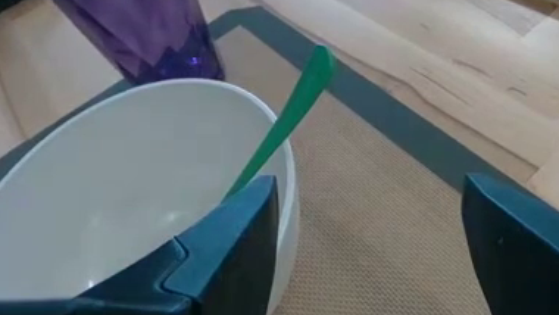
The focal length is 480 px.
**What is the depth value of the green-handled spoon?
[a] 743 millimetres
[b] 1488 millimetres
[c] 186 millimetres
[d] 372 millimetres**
[c]

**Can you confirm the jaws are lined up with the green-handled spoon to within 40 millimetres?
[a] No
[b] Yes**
[b]

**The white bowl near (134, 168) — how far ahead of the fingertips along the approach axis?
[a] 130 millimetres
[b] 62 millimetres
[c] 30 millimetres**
[a]

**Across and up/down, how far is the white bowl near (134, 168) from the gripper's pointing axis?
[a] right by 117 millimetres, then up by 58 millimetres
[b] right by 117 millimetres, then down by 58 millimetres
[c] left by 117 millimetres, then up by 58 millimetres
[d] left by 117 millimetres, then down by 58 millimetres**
[d]

